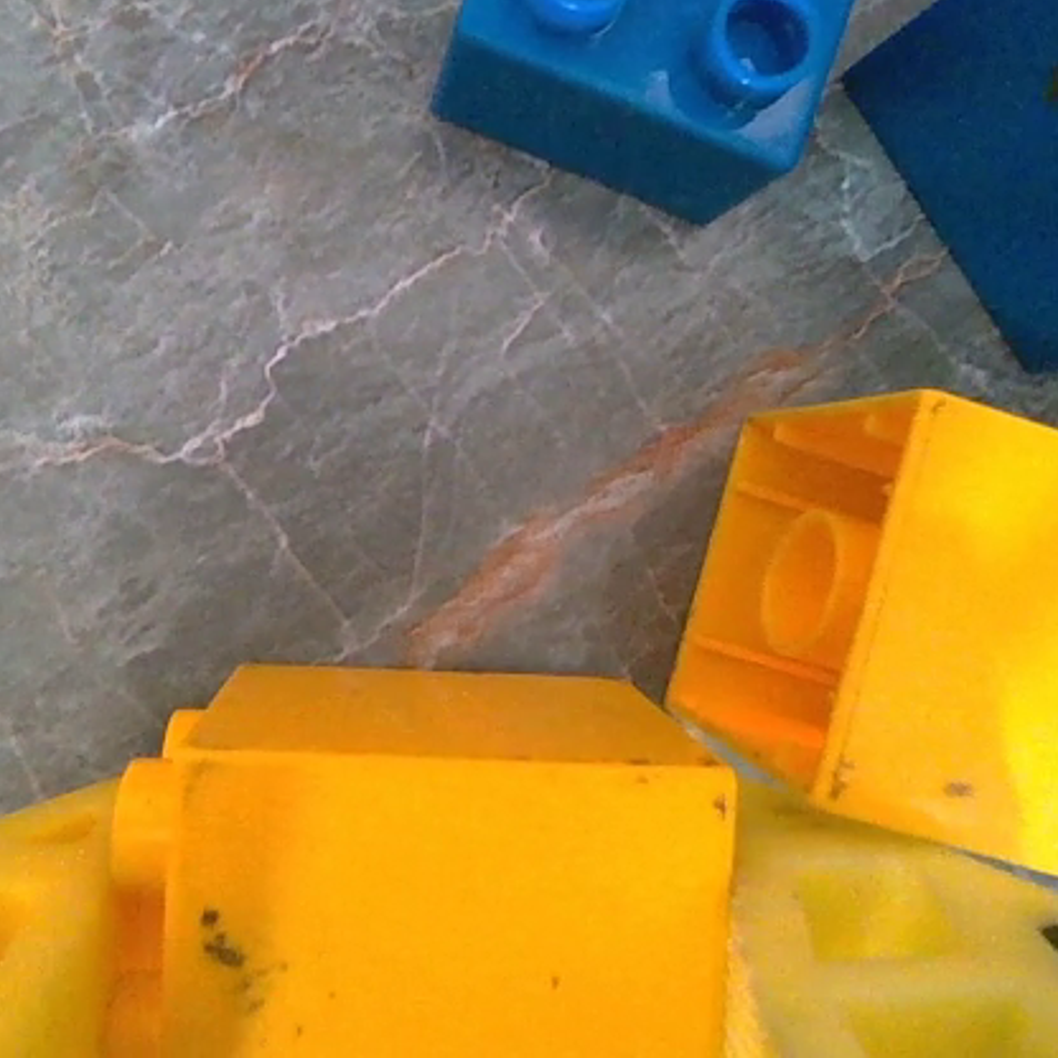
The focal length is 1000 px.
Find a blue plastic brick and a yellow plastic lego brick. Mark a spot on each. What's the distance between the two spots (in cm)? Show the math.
Blue plastic brick: at (652, 26), depth ≈ 8.3 cm
Yellow plastic lego brick: at (962, 624), depth ≈ 7.2 cm
Difference across the image ≈ 5.2 cm
Depth difference = 8.3 - 7.2 = 1.1 cm
Total distance = √(difference across the image² + depth difference²) = √(5.2² + 1.1²) = 5.3 cm
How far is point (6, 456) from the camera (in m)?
0.10
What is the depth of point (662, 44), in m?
0.08
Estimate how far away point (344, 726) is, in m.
0.08
